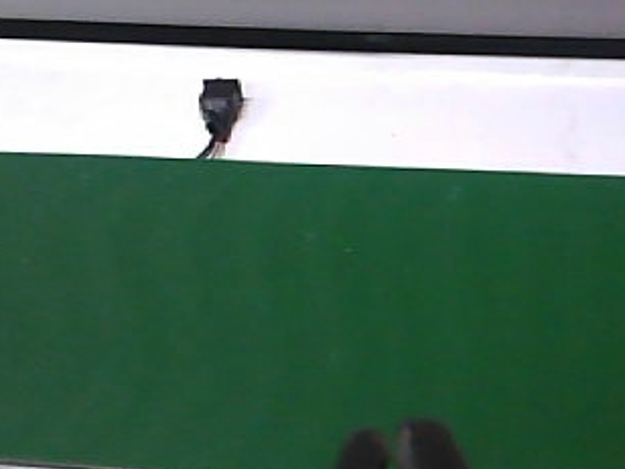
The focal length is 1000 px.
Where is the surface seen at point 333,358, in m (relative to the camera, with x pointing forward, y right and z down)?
(0.347, 0.007, 0.043)

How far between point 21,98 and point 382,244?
301 mm

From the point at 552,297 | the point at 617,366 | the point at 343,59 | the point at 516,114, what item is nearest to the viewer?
the point at 617,366

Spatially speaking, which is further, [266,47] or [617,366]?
[266,47]

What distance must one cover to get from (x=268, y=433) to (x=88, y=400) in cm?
6.5

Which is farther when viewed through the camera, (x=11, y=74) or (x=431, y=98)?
(x=11, y=74)

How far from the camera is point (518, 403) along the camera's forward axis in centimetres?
32.4

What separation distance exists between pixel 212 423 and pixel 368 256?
8.8 centimetres

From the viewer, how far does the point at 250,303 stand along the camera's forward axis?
1.211 ft

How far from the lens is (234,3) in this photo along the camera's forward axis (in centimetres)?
59.1

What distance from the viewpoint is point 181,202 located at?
16.18 inches

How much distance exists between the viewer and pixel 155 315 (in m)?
0.371

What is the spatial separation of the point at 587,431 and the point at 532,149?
22.5cm

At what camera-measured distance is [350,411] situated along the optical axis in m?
0.331

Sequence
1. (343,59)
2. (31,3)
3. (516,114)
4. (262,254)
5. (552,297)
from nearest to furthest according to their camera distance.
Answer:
(552,297), (262,254), (516,114), (343,59), (31,3)

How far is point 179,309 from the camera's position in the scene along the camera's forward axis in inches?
14.61

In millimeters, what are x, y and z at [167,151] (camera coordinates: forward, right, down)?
(544, -77, -45)

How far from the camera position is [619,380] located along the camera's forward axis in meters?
0.325

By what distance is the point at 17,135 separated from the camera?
570 millimetres

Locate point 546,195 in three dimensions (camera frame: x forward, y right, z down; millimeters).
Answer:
(386, 92, -15)

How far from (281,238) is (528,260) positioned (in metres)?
0.096

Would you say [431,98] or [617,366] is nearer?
[617,366]

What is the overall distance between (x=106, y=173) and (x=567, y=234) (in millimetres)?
193
